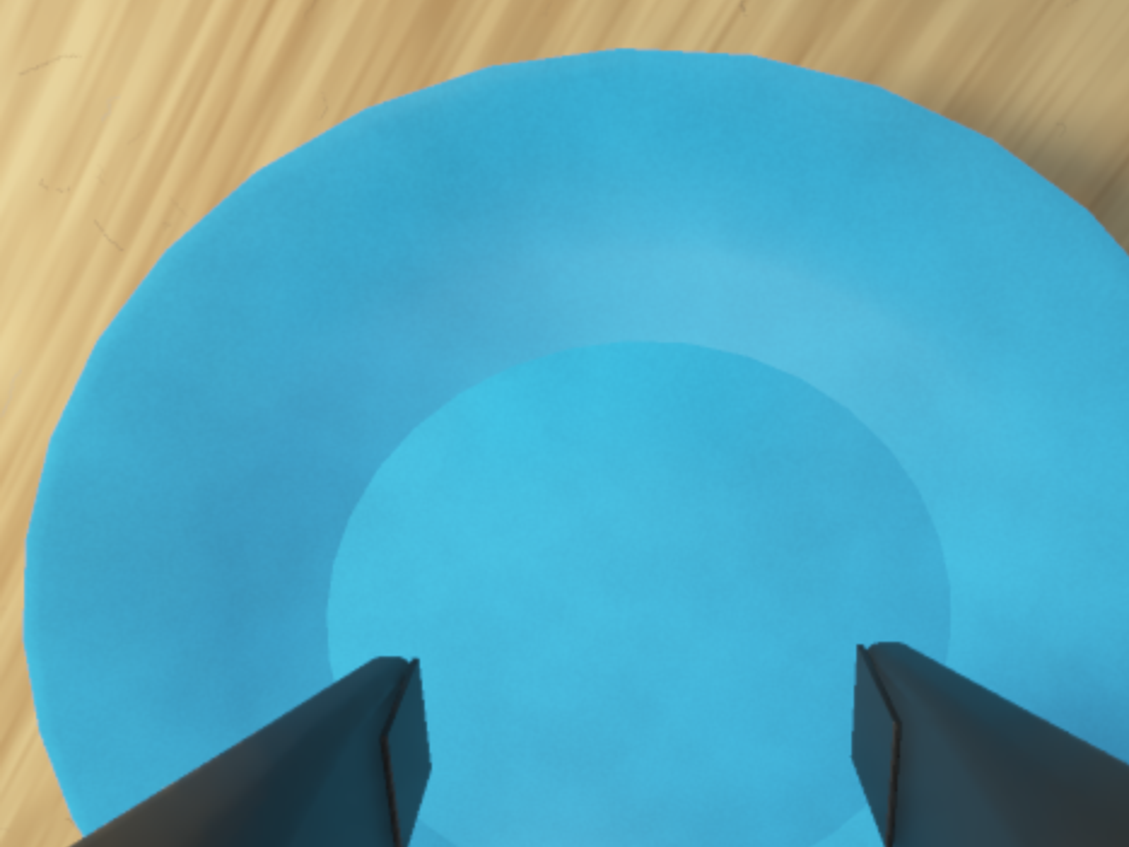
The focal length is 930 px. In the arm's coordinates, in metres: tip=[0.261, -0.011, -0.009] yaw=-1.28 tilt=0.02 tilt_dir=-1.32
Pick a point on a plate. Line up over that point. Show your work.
Plate: pixel (635, 479)
Spot straight below the gripper: (627, 536)
Error right in the picture ≈ 0.002 m
Error up in the picture ≈ 0.011 m
Picture right, in the arm's axes = (cos(yaw), sin(yaw)) = (cos(-1.28), sin(-1.28)) = (0.287, -0.958)
Picture up, in the arm's axes = (-sin(yaw), cos(yaw)) = (0.958, 0.287)
Move = error right * picture right + error up * picture up = 0.002 * (0.287, -0.958) + 0.011 * (0.958, 0.287) = (0.011, 0.001) m
Goal = tip + move = (0.261, -0.011) + (0.011, 0.001) = (0.272, -0.010) m
Distance to move = sqrt(0.011^2 + 0.001^2) = 0.011 m
Lined up before moving (within 0.02 m)? 0.011 < 0.02, so yes
